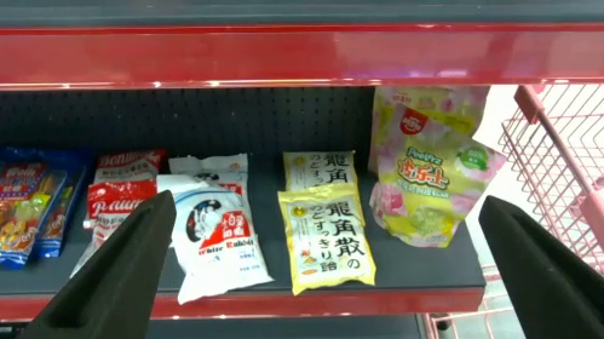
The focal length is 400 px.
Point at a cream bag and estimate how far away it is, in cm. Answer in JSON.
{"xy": [326, 236], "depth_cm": 61.7}
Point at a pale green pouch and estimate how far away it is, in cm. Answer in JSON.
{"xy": [429, 164], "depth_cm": 54.6}
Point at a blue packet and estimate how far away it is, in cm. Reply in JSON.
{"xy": [5, 206], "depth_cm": 63.4}
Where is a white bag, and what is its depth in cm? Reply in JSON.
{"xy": [217, 236], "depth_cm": 58.3}
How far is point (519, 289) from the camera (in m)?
0.104
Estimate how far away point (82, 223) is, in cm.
65.2
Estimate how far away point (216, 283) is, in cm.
55.9
